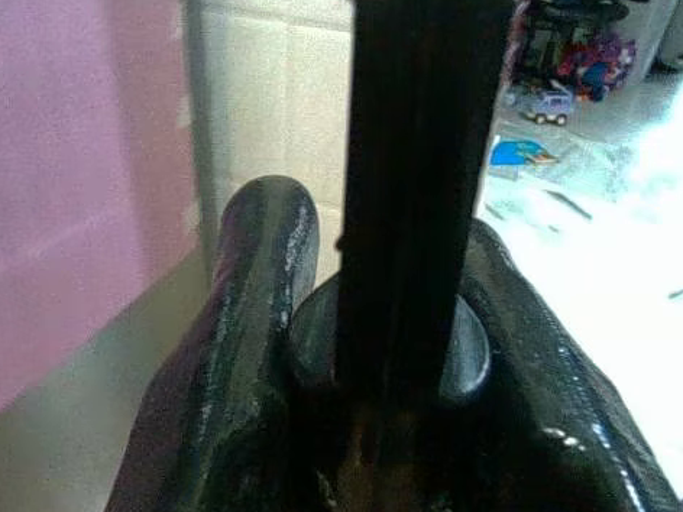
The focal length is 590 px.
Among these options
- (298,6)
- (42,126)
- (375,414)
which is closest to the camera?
(375,414)

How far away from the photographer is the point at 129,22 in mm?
537

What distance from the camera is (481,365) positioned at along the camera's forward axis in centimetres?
6.4

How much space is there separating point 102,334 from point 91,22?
31.4 centimetres

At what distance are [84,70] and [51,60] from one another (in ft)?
0.125

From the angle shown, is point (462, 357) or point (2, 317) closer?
point (462, 357)

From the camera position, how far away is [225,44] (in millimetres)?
706

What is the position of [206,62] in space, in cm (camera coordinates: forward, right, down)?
(73.3, -17.2, -24.7)

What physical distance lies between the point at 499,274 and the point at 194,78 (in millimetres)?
735

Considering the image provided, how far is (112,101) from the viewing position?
54.0 centimetres

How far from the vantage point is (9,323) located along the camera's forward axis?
0.494 metres

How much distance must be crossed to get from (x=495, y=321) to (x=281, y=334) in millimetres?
24

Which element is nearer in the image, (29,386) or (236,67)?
(29,386)

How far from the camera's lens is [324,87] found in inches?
26.85

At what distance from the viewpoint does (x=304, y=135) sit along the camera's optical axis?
0.729m

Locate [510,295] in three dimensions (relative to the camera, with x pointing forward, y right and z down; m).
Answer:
(0.071, 0.020, 0.005)

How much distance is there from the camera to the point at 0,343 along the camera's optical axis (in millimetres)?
490

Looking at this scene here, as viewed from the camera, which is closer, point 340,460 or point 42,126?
point 340,460

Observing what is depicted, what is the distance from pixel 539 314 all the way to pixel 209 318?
0.038m

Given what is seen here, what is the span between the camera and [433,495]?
0.229 ft

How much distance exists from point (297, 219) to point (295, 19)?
62.6cm

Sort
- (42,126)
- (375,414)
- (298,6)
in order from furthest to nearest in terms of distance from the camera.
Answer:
(298,6), (42,126), (375,414)

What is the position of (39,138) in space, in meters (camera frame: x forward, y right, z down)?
(0.472, -0.249, -0.097)
